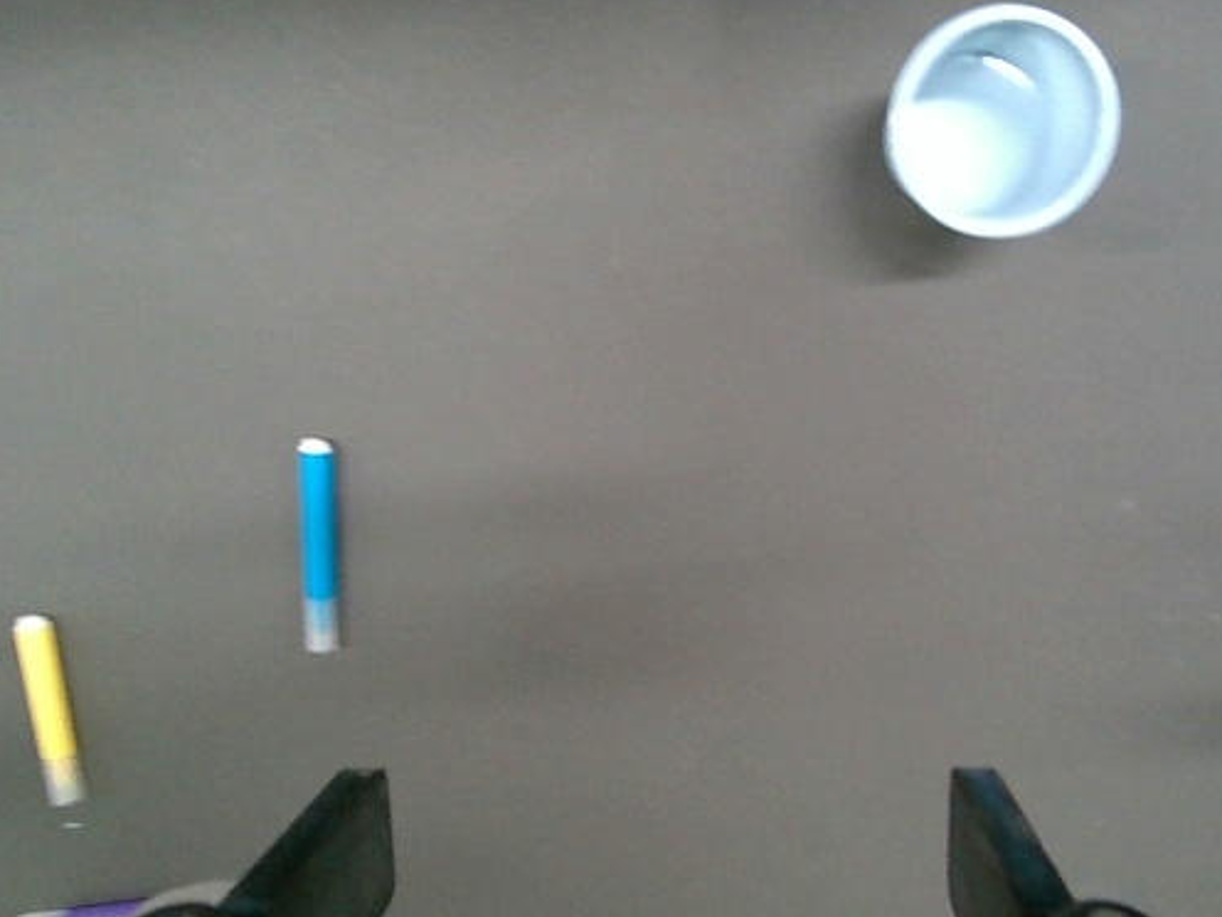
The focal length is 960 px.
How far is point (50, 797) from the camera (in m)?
0.633
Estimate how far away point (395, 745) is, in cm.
60.2
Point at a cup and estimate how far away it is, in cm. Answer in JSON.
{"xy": [1006, 107], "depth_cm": 47.3}
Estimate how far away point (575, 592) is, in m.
0.565
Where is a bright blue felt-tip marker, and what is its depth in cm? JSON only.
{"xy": [316, 452], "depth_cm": 55.0}
